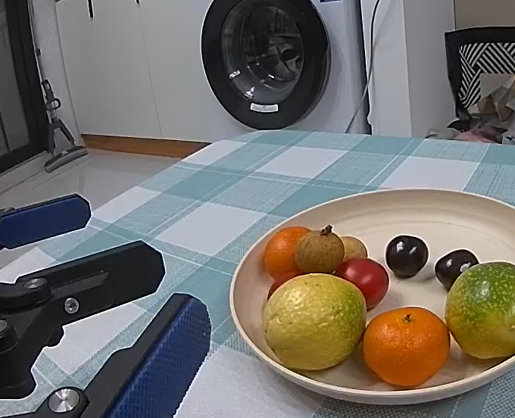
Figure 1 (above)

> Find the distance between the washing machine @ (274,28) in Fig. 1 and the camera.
1.490 m
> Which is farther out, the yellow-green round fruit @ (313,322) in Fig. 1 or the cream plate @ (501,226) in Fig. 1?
the cream plate
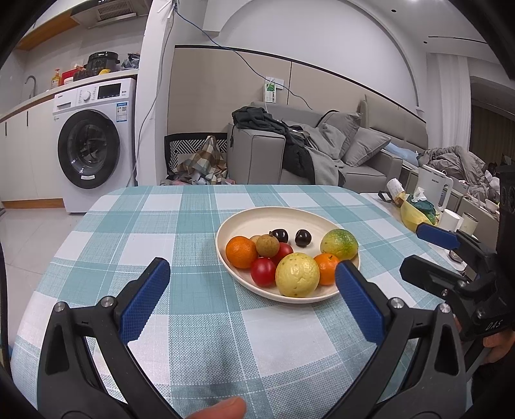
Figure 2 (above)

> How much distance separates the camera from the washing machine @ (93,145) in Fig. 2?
0.997 m
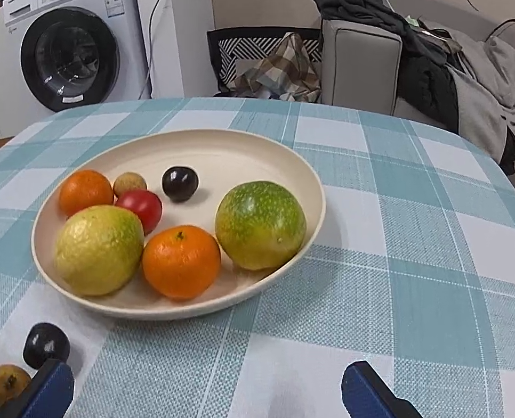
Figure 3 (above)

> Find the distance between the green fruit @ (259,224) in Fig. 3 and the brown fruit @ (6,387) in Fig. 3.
0.144 m
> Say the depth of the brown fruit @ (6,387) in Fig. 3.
0.098 m
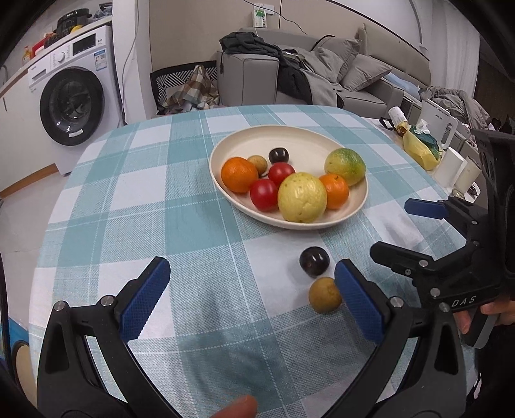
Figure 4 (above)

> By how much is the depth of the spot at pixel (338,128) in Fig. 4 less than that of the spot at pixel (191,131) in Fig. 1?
1.504 m
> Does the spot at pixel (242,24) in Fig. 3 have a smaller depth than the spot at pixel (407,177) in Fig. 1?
no
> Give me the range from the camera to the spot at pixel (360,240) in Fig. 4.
0.187 m
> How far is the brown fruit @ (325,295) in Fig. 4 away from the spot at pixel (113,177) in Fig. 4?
0.300 m
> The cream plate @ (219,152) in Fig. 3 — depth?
0.283 m
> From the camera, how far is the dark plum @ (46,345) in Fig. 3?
0.123 m
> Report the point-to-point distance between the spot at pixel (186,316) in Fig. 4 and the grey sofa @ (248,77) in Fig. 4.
0.939 m
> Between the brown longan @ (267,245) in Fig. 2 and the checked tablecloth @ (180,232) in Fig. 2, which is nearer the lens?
the brown longan
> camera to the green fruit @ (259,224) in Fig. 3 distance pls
0.155 m
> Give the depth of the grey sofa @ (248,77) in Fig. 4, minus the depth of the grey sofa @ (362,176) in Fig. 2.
-0.430 m
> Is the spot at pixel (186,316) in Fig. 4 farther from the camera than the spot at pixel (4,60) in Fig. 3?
no
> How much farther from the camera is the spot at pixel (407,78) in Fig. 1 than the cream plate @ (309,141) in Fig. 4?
0.889 m
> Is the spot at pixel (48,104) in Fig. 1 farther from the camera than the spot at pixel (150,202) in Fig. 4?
yes
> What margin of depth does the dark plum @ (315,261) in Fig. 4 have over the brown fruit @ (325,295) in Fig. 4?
0.025 m
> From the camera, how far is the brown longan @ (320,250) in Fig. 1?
0.255 m
